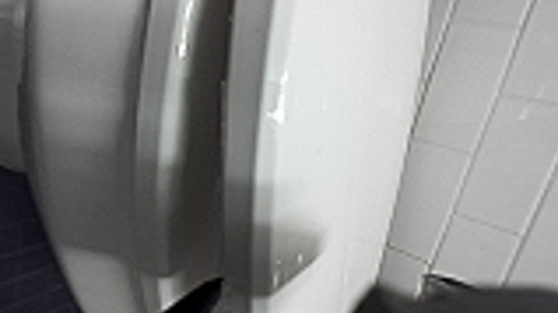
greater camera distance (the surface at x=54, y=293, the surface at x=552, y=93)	The surface at x=54, y=293.
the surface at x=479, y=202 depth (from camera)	41 centimetres.
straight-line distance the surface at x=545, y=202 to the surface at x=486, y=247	9 centimetres.
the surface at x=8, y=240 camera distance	48 centimetres.
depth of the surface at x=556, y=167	38 centimetres.
